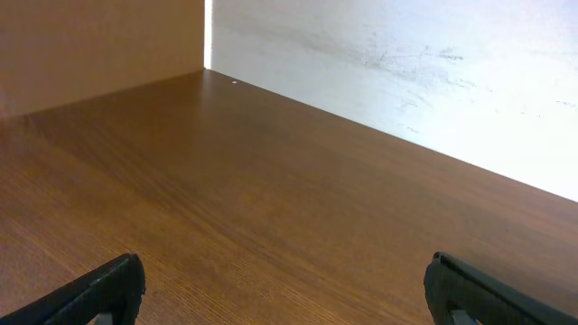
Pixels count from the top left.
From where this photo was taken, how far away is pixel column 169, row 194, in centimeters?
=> 34 cm.
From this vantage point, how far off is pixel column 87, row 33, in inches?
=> 19 in.
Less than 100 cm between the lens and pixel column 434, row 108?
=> Yep.
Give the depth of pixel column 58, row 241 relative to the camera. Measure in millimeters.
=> 263 mm.
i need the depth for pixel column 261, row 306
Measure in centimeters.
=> 25 cm.
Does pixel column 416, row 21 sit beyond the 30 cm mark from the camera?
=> Yep.
